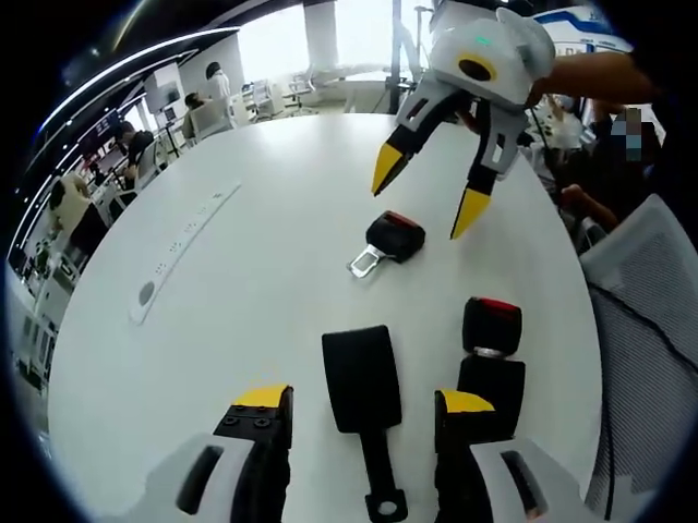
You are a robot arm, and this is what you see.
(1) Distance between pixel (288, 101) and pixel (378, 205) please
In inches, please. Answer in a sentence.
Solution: My estimate is 132.0 inches.
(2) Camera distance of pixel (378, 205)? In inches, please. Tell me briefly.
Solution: 11.2 inches from the camera.
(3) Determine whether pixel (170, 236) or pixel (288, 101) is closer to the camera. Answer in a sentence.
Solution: That would be pixel (170, 236).
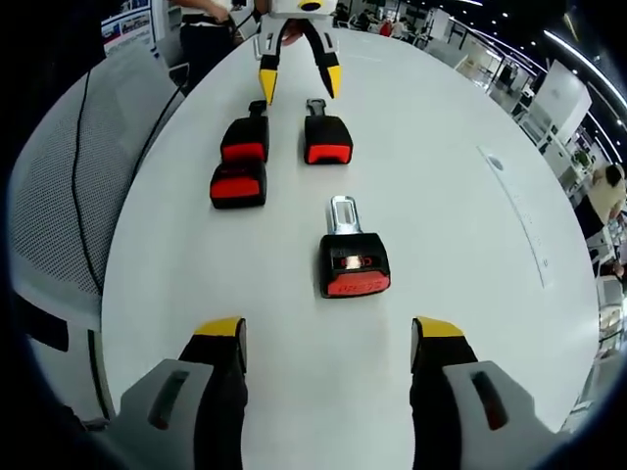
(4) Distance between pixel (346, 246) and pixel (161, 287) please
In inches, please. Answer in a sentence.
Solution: My estimate is 6.5 inches.
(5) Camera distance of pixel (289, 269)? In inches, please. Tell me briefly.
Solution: 6.4 inches from the camera.
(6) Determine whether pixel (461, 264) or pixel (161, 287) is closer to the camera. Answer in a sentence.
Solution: That would be pixel (161, 287).
